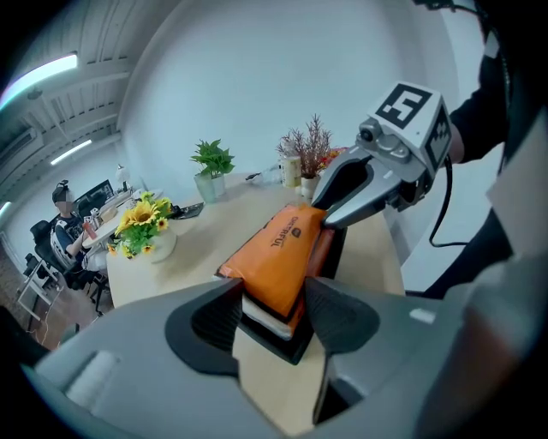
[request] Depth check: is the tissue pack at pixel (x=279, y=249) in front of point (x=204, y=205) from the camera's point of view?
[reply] Yes.
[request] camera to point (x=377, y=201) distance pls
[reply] 11.4 centimeters.
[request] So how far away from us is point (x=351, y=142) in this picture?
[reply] 59.5 centimeters.
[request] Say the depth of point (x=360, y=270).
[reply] 23.0 centimeters.
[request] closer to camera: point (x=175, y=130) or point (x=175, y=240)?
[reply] Point (x=175, y=240).
